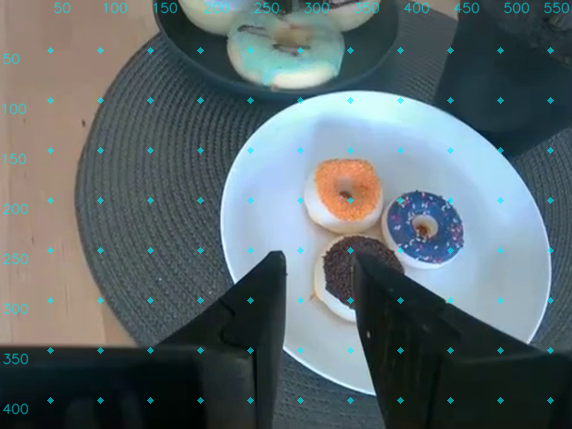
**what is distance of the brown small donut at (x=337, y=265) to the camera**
The brown small donut at (x=337, y=265) sits about 8.3 in away.

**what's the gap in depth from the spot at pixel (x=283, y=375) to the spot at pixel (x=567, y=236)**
The spot at pixel (x=567, y=236) sits 2.3 in further back.

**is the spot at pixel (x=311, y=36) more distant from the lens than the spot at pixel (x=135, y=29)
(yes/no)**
No.

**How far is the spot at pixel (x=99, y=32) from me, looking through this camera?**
12.3 in, roughly.

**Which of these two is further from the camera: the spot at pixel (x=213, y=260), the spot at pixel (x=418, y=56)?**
The spot at pixel (x=418, y=56), by depth.

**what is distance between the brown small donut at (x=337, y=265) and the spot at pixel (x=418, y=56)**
Just about 8.8 in.

